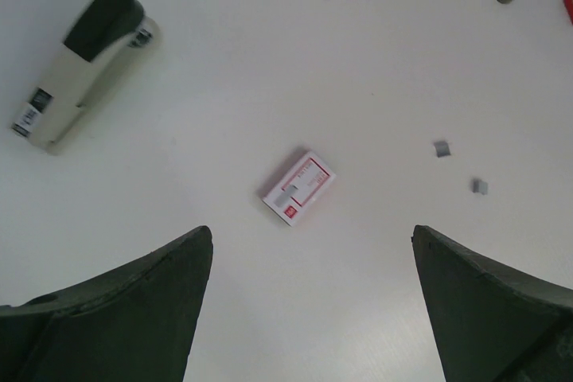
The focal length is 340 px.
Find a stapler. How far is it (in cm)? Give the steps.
Position in the image: (114, 29)
Endpoints: (60, 51), (102, 90)
Span in pixels = √((102 - 60)² + (90 - 51)²) = 57 px
True span ≈ 4.9 cm
Distance = focal length · true span / span in pixels = 340 · 4.9 / 57 = 29.2 cm
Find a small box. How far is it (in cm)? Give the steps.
Position in the image: (308, 178)
Endpoints: (277, 214), (323, 162)
Span in pixels = √((323 - 277)² + (214 - 162)²) = 69 px
True span ≈ 6.8 cm
Distance = focal length · true span / span in pixels = 340 · 6.8 / 69 = 33.5 cm
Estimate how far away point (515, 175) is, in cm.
39.9
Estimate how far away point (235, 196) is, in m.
0.333
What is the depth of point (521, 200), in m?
0.398
